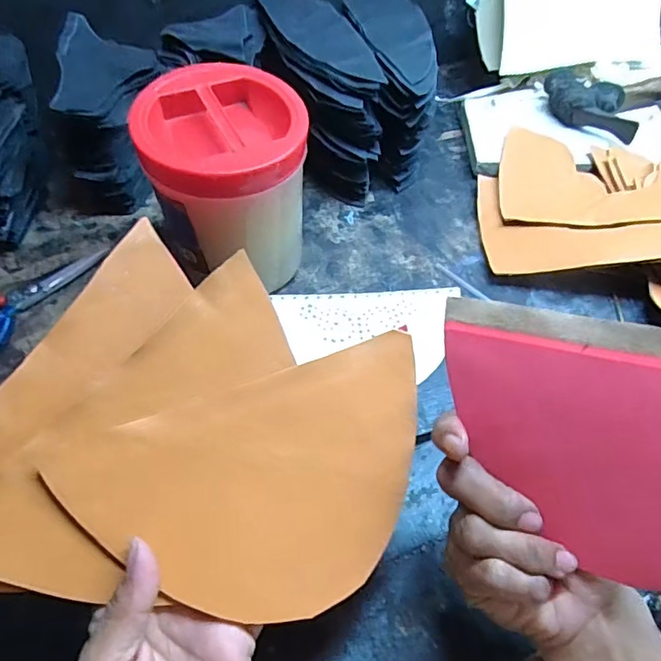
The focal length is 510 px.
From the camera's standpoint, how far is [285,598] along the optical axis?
24.2 centimetres

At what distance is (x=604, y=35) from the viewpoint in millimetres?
632

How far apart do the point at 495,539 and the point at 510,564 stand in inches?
0.50

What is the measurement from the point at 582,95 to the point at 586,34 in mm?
122

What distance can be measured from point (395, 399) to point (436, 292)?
0.204 meters

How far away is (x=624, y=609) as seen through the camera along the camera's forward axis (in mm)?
237

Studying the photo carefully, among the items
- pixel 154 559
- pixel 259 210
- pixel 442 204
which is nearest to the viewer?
pixel 154 559

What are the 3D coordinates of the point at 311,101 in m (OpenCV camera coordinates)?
(-0.018, -0.210, 0.488)

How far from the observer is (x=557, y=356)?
223 millimetres

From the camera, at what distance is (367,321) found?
433mm

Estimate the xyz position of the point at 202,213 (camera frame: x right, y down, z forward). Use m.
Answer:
(-0.091, -0.083, 0.371)

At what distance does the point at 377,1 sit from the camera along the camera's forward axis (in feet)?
1.812

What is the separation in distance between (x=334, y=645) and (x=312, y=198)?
0.405 m

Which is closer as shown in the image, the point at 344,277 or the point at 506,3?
the point at 344,277

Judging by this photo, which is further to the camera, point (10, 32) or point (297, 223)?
point (10, 32)

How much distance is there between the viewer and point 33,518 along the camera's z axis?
225 mm

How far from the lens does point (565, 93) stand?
572mm

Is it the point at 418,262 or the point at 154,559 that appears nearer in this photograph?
the point at 154,559

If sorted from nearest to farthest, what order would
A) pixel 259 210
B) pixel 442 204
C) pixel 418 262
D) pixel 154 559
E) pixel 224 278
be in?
pixel 154 559, pixel 224 278, pixel 259 210, pixel 418 262, pixel 442 204

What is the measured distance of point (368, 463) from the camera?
0.265 metres

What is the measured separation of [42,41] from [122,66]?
0.124m

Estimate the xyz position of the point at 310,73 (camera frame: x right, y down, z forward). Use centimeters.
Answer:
(-1.8, -23.3, 48.4)

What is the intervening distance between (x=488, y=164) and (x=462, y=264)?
13.9cm
